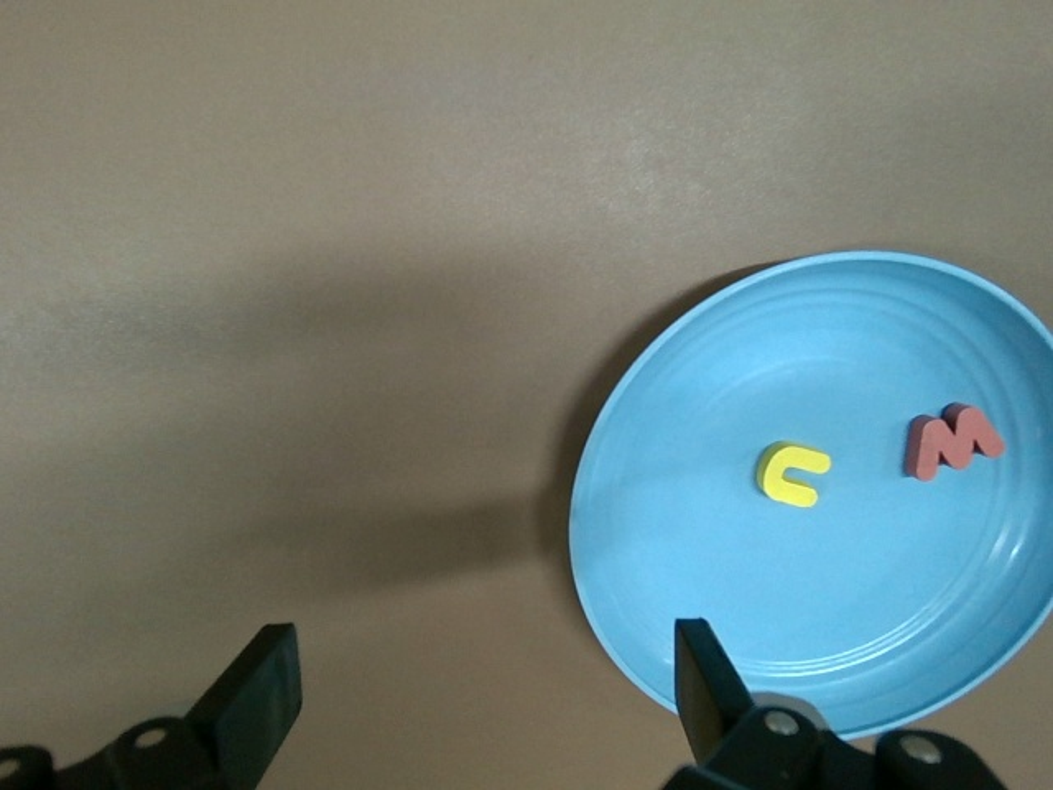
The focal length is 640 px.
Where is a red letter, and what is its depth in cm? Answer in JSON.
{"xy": [955, 443], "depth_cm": 24.3}
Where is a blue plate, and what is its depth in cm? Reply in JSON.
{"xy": [691, 543], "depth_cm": 25.5}
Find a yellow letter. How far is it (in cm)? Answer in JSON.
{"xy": [774, 476], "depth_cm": 24.3}
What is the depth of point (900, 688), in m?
0.260
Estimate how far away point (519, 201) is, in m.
0.227
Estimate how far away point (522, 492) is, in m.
0.253
